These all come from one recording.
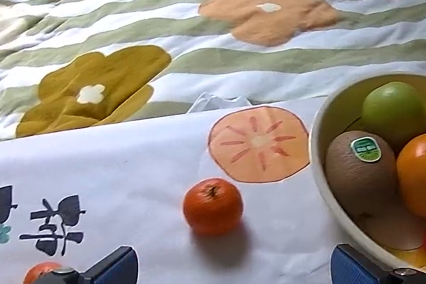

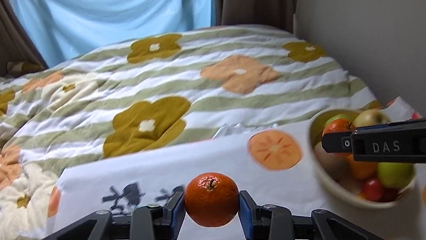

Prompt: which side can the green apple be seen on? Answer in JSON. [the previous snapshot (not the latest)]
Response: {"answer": "right"}

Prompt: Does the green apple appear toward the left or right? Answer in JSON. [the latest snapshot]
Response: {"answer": "right"}

